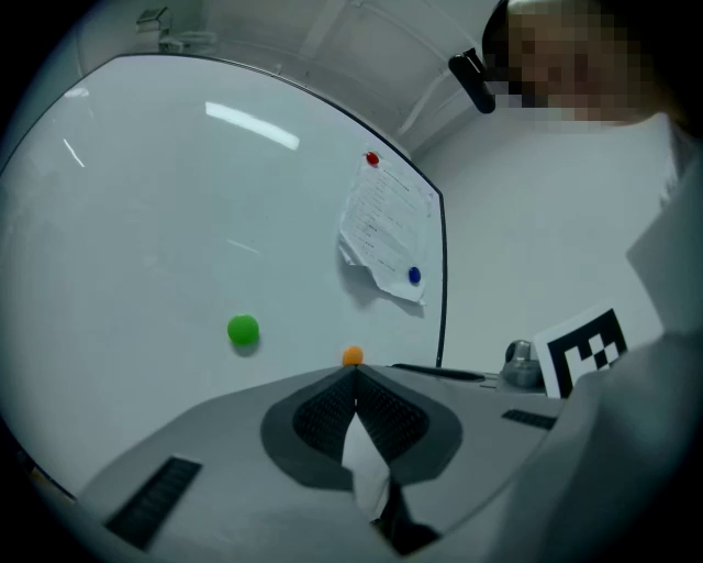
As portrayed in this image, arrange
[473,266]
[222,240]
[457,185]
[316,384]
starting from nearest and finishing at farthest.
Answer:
1. [316,384]
2. [222,240]
3. [473,266]
4. [457,185]

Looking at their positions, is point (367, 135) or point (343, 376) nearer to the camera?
point (343, 376)

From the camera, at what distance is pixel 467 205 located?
1.078 m

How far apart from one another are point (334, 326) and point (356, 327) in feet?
0.107

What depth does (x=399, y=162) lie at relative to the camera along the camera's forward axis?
1.182 feet

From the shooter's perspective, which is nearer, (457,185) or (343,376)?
(343,376)

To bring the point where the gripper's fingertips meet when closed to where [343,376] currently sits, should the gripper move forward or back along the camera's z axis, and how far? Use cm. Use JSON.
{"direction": "back", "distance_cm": 1.8}

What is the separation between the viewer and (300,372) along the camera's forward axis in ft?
0.553

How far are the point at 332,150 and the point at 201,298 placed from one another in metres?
0.296

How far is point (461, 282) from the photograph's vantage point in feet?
3.205

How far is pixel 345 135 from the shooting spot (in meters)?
0.272

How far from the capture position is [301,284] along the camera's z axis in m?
0.186

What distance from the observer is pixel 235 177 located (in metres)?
0.157

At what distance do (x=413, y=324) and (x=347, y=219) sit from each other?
20.8 centimetres

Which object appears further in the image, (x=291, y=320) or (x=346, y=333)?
(x=346, y=333)

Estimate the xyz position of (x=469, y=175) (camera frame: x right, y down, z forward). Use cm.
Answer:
(100.8, -92.1, 110.1)

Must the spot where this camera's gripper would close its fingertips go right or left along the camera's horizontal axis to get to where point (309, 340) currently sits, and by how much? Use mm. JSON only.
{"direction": "left", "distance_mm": 57}

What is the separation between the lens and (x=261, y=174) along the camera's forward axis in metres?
0.176

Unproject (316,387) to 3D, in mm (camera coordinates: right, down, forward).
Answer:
(-18, 55, 77)

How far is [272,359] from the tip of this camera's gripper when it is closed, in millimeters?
105

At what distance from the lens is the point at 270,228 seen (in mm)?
176

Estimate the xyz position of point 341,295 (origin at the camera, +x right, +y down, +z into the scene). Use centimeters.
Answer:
(-1.4, 1.6, 21.2)

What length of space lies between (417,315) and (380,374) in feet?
0.723

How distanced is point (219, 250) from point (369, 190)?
250mm

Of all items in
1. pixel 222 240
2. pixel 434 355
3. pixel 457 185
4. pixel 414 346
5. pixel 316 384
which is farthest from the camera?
pixel 457 185

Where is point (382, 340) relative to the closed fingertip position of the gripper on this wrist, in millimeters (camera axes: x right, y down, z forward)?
(38, 33, 127)

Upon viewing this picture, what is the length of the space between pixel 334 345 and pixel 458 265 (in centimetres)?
114.4
